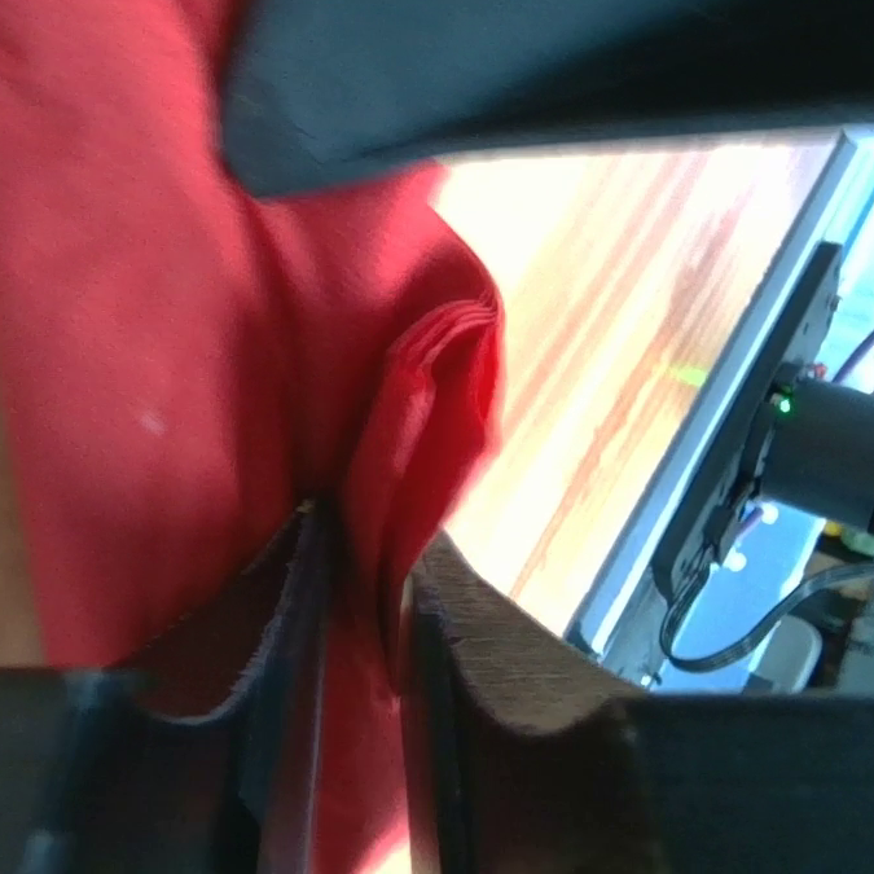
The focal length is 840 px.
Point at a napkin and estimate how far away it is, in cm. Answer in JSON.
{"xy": [167, 332], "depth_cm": 10.4}
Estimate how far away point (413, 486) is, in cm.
11.9
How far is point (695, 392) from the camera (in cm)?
33.7
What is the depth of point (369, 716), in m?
0.129
